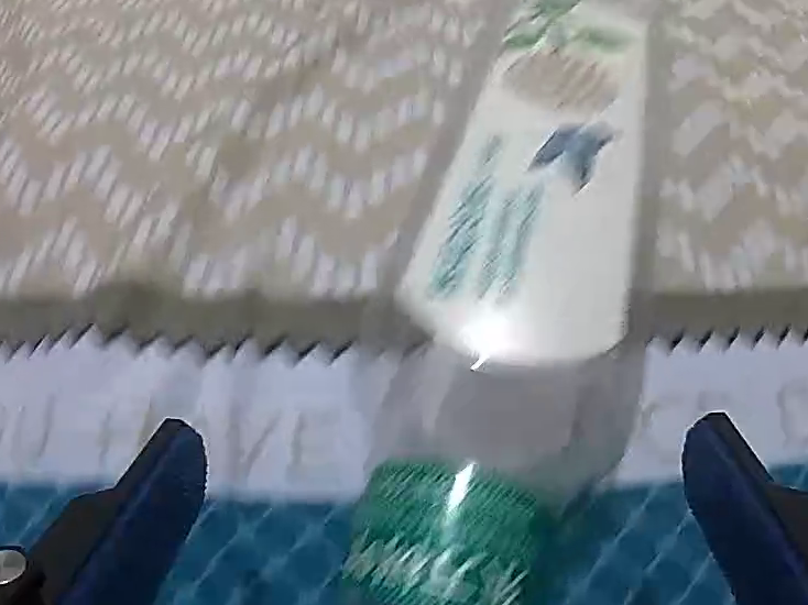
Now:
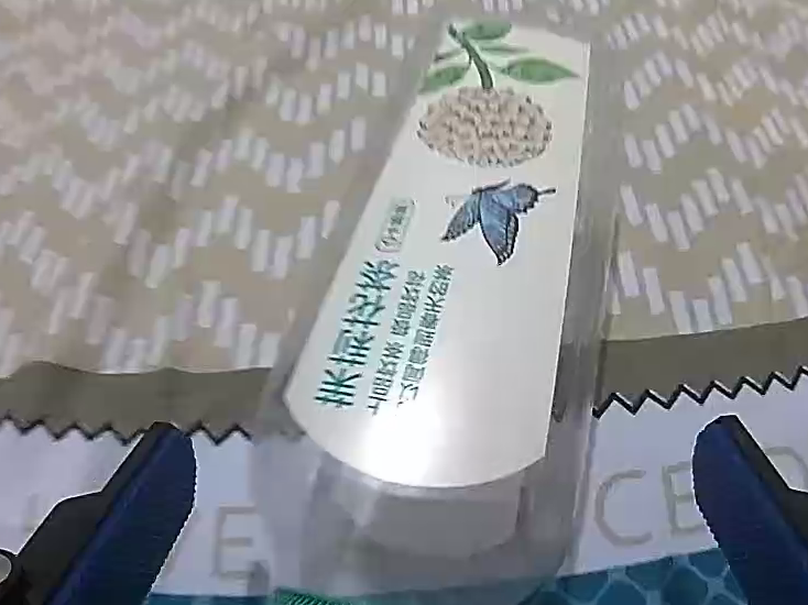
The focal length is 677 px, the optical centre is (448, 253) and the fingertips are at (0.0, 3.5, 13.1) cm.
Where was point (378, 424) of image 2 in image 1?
[483, 311]
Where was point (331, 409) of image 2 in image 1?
[441, 300]
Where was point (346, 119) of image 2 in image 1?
[410, 88]
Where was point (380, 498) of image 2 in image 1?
[479, 379]
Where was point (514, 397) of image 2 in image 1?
[595, 295]
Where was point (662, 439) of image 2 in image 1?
[695, 376]
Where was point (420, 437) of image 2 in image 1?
[522, 321]
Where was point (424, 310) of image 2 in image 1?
[518, 223]
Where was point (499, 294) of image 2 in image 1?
[576, 216]
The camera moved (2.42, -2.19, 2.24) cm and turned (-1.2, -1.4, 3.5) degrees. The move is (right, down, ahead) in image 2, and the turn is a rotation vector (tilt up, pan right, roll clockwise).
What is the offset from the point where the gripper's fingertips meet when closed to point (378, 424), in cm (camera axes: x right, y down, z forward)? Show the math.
In image 1: (483, 311)
Lens distortion: small
Corrected for the turn = (483, 311) rotated by (1.2, 1.4, -3.5) degrees = (503, 294)
Disparity in y = 294 - 424 = -130 px
Pixels from centre = 294 - 253 = 41 px
Depth = (focal length × move down - pixels from centre × move ahead) / disparity = (677 × (-2.19) - 41 × 2.24) / (-130) = (-1482.63 - 91.84) / (-130) = -1574.47 / (-130) = 12.1 cm
Right of the camera = (x - centre x) × depth / focal length = (378 - 448) × 12.1 / 677 = -1.3 cm
Down from the camera = (y - centre y) × depth / focal length = (424 - 253) × 12.1 / 677 = 3.1 cm
From the fingertips = (right, down, depth) - fingertips = (-1.3, 3.1, 12.1) - (0.0, 3.5, 13.1) = (-1.3, -0.4, -1.0) cm
Between the fingers? yes
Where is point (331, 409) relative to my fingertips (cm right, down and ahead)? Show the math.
In image 1: (441, 300)
Lens distortion: small
Corrected for the turn = (441, 300) rotated by (1.2, 1.4, -3.5) degrees = (460, 286)
Disparity in x = 460 - 331 = 129 px
Pixels from centre = 460 - 448 = 12 px
Depth = (focal length × move right - pixels from centre × move ahead) / disparity = (677 × 2.42 - 12 × 2.24) / 129 = (1638.34 - 26.88) / 129 = 1611.46 / 129 = 12.5 cm
Right of the camera = (x - centre x) × depth / focal length = (331 - 448) × 12.5 / 677 = -2.2 cm
Down from the camera = (y - centre y) × depth / focal length = (409 - 253) × 12.5 / 677 = 2.9 cm
From the fingertips = (right, down, depth) - fingertips = (-2.2, 2.9, 12.5) - (0.0, 3.5, 13.1) = (-2.2, -0.6, -0.6) cm
Between the fingers? maybe
